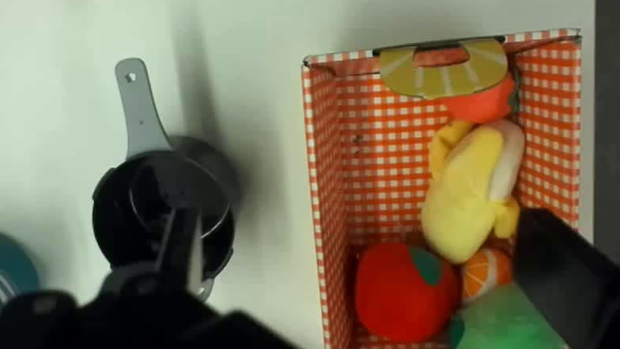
the spot at pixel (246, 255) depth (from camera):
55.1 cm
camera-to-spot at pixel (222, 158) distance:
51.7 cm
the spot at pixel (72, 77) camera depth:
50.0 cm
the spot at pixel (267, 160) camera range:
52.5 cm
the spot at pixel (196, 131) distance to camera:
51.6 cm
the spot at pixel (293, 231) distance from viewpoint:
54.5 cm
lens-to-spot at pixel (313, 333) distance:
57.5 cm
